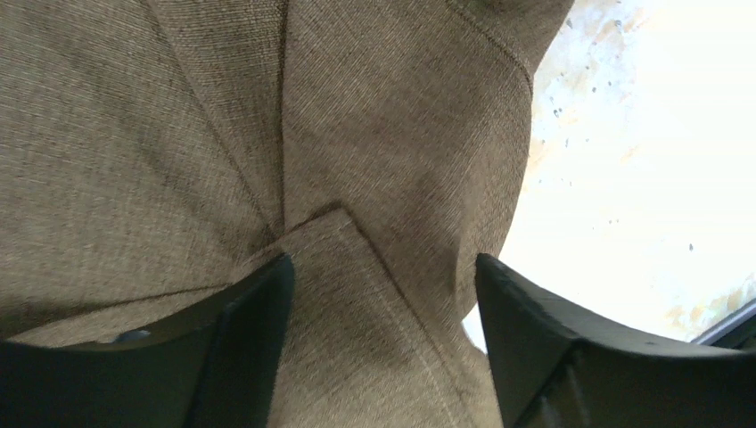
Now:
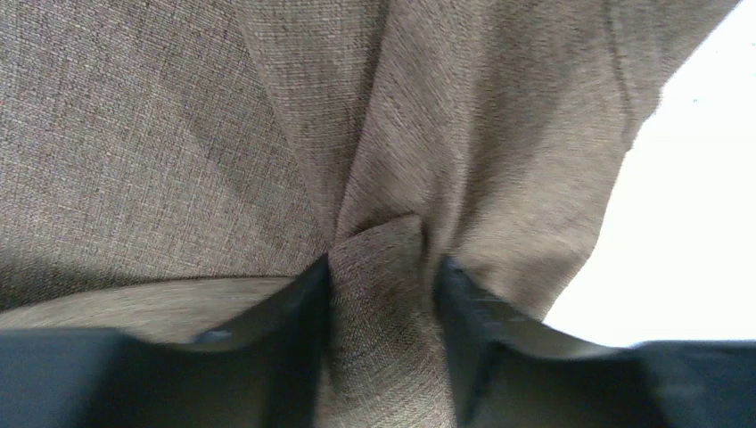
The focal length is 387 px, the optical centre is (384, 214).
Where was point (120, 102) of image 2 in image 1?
[82, 148]
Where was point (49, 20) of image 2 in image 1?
[19, 86]
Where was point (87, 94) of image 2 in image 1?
[52, 144]
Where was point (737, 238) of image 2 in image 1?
[617, 218]
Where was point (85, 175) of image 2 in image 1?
[50, 213]
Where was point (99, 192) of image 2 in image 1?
[64, 227]
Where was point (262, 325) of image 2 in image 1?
on the gripper
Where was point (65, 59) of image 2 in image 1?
[32, 116]
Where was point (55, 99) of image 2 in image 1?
[23, 150]
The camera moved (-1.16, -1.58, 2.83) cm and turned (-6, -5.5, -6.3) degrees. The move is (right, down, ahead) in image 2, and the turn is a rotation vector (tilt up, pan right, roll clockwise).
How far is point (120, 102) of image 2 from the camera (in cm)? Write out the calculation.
Same point in image 1: (82, 148)
Lens distortion: small
Corrected for the turn = (82, 148) rotated by (6, 5.5, 6.3) degrees = (141, 81)
Disparity in x = 141 - 120 = 21 px
Pixels from centre = 141 - 384 = -243 px
Depth = (focal length * move right - pixels from centre * move ahead) / disparity = (387 * (-1.16) - (-243) * 2.83) / 21 = (-448.92 - (-687.69)) / 21 = 238.77 / 21 = 11.4 cm
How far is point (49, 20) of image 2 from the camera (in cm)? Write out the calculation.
Same point in image 1: (19, 86)
Lens distortion: small
Corrected for the turn = (19, 86) rotated by (6, 5.5, 6.3) degrees = (87, 15)
Disparity in x = 87 - 49 = 38 px
Pixels from centre = 87 - 384 = -297 px
Depth = (focal length * move right - pixels from centre * move ahead) / disparity = (387 * (-1.16) - (-297) * 2.83) / 38 = (-448.92 - (-840.51)) / 38 = 391.59 / 38 = 10.3 cm
